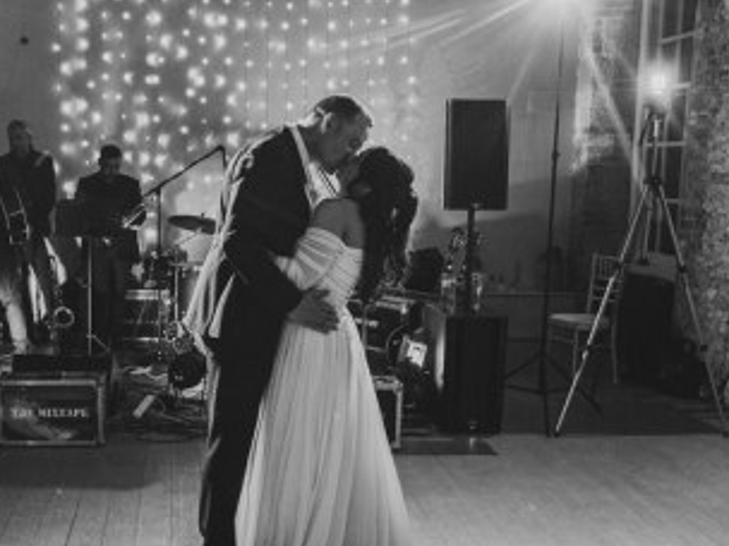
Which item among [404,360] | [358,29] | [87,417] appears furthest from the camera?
[358,29]

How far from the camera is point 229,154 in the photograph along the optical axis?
8548 mm

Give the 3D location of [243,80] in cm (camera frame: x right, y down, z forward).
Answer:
(-106, -167, 829)

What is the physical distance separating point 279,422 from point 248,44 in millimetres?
5971

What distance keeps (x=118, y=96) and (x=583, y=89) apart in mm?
4013

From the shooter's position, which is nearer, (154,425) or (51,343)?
(154,425)

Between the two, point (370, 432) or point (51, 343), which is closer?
point (370, 432)

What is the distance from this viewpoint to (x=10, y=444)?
15.8 feet

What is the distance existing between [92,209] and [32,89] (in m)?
1.61

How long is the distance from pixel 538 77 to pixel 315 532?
256 inches

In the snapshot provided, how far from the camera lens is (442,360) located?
5.44 meters

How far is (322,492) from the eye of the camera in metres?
2.93

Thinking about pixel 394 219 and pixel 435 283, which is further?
pixel 435 283

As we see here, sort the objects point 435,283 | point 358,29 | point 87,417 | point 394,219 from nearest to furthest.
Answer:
point 394,219, point 87,417, point 435,283, point 358,29

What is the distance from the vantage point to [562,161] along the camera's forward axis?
8.85 meters

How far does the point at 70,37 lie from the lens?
26.2 ft

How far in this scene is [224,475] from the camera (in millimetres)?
2866

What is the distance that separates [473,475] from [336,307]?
208 cm

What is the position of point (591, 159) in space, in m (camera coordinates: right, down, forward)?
(1.92, -0.96, 8.38)

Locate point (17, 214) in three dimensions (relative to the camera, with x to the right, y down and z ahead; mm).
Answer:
(-2175, -370, 5849)

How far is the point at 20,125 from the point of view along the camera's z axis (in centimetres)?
641

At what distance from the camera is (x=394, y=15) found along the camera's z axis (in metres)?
8.47

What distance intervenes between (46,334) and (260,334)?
13.5 feet
